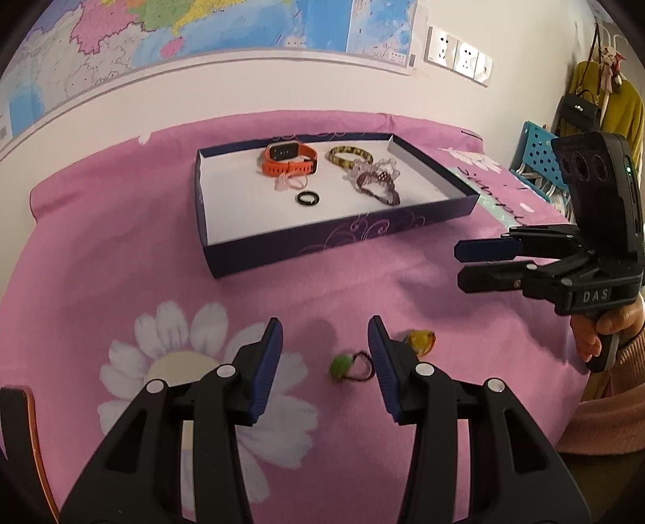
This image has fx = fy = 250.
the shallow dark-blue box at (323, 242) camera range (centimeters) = 19.1
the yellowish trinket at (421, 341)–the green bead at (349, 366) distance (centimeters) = 5.0
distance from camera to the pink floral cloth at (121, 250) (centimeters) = 17.3
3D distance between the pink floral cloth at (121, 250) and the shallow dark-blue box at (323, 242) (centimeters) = 18.8
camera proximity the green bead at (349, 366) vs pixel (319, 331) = green bead at (349, 366)
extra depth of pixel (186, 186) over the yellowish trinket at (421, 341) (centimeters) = 11.0
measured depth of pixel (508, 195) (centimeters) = 34.5
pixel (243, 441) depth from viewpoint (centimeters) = 9.8
